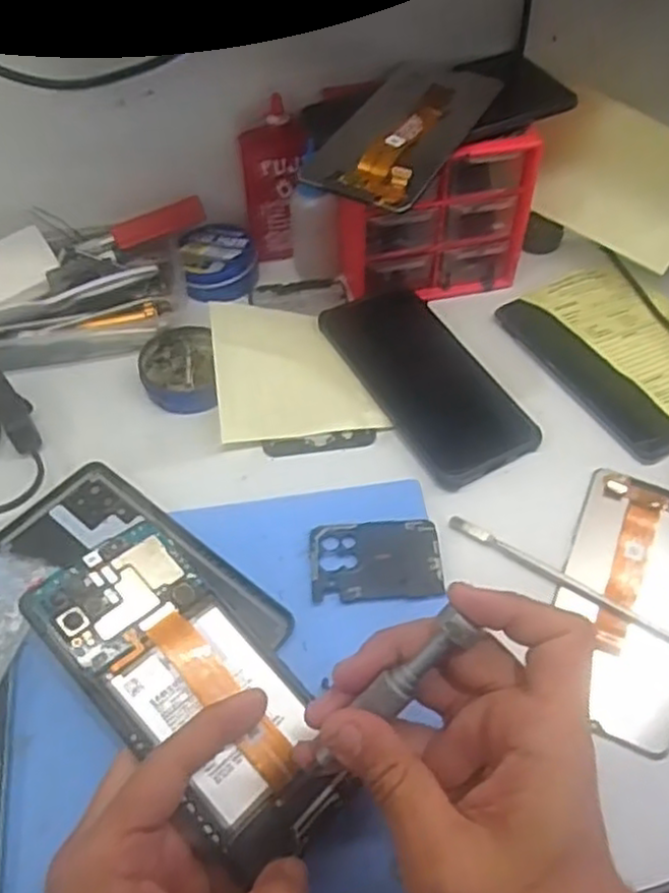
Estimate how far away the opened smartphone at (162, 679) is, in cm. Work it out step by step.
Edges: (77, 559), (300, 853)
Physical size parallel to the image plane ≈ 16.2 cm
Size in pixels = sqrt((300 - 77)^2 + (853 - 559)^2) = 369 px
Focal length ≈ 730 px
Depth = focal length * physical size / size in pixels = 730 * 16.2 / 369 = 32.0 cm
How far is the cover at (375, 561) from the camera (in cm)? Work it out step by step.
Edges: (309, 566), (441, 557)
Physical size parallel to the image plane ≈ 7.3 cm
Size in pixels = sqrt((441 - 309)^2 + (566 - 557)^2) = 132 px
Depth = focal length * physical size / size in pixels = 730 * 7.3 / 132 = 40.4 cm
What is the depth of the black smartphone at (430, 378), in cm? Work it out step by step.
Edges: (360, 298), (497, 469)
Physical size parallel to the image plane ≈ 14.7 cm
Size in pixels = sqrt((497 - 360)^2 + (469 - 298)^2) = 219 px
Depth = focal length * physical size / size in pixels = 730 * 14.7 / 219 = 49.0 cm
